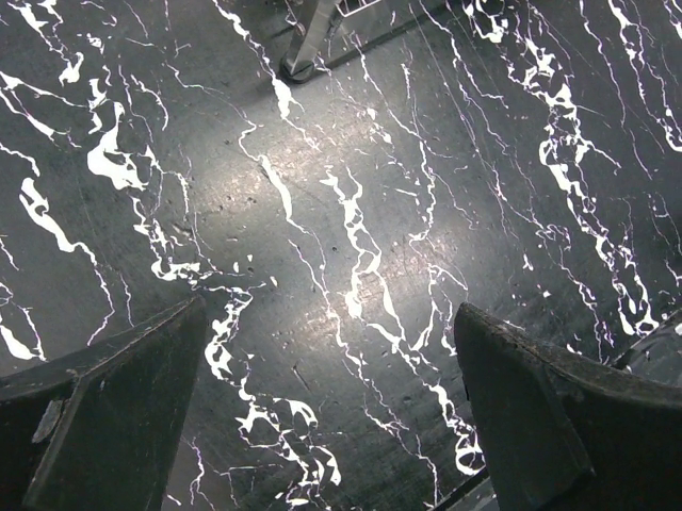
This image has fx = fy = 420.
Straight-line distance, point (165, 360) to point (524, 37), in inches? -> About 15 in
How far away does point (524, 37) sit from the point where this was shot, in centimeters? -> About 35 cm
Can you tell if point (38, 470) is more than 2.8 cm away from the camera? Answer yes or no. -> Yes
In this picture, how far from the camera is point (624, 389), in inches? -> About 3 in
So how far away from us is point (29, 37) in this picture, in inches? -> About 10 in
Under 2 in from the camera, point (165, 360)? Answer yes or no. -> No
